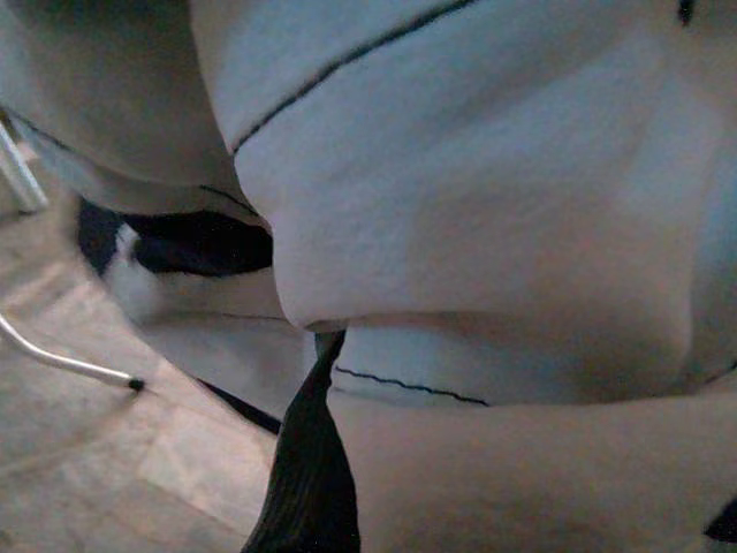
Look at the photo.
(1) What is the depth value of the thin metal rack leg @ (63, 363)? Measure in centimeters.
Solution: 86.4
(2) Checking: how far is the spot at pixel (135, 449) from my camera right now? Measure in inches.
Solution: 31.2
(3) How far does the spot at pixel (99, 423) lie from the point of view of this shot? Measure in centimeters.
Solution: 83.0
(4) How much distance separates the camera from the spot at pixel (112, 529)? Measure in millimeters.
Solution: 695
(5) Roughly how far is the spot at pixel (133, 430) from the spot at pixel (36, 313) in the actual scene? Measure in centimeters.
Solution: 41.7
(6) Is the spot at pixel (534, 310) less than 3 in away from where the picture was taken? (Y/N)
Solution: Y
